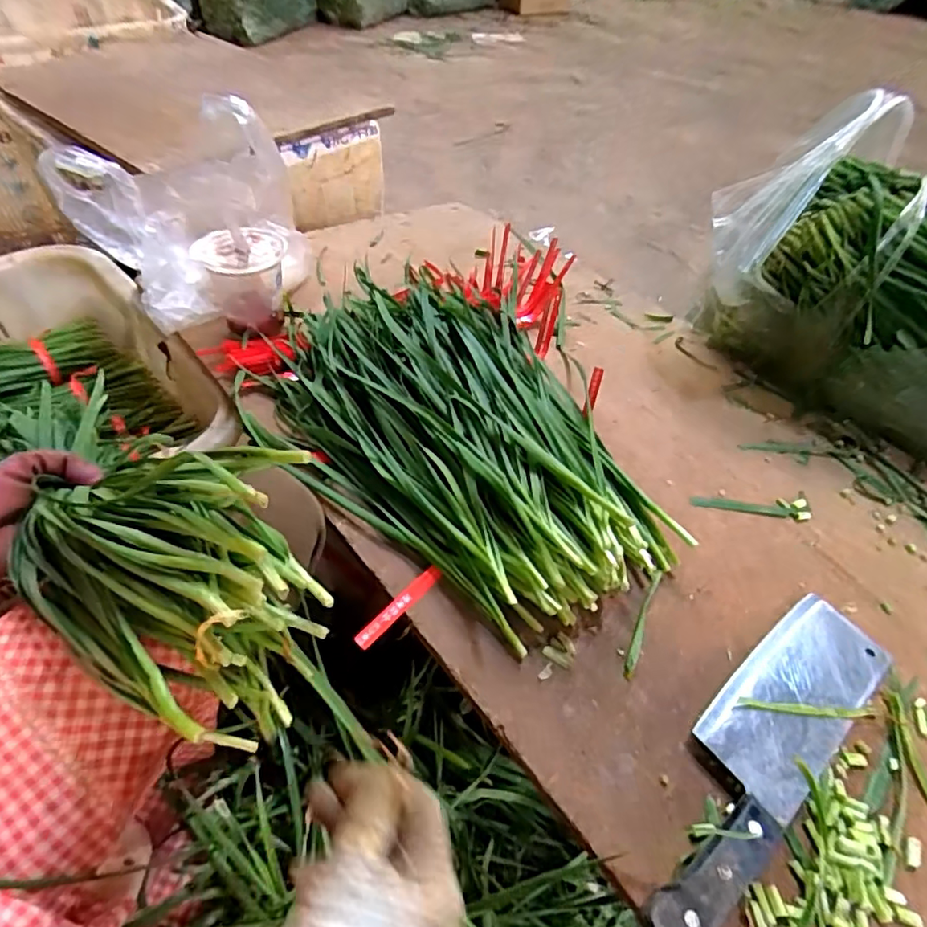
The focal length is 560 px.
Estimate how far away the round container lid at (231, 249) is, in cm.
56.0
